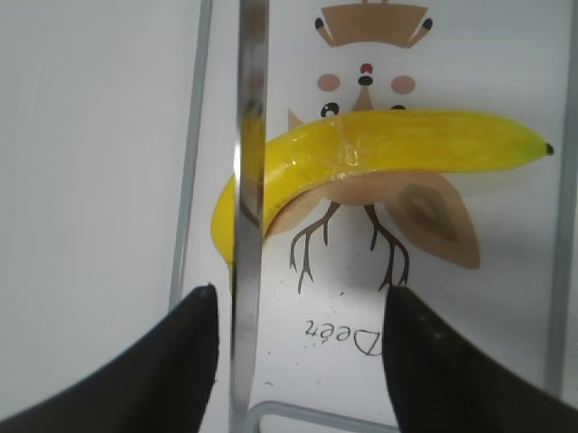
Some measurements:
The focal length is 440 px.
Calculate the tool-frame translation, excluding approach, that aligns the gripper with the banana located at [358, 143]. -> Right by 3.1 centimeters, up by 2.2 centimeters
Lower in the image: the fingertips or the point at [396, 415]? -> The point at [396, 415]
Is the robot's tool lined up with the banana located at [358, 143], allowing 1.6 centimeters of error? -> No
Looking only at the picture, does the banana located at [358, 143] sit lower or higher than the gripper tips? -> Higher
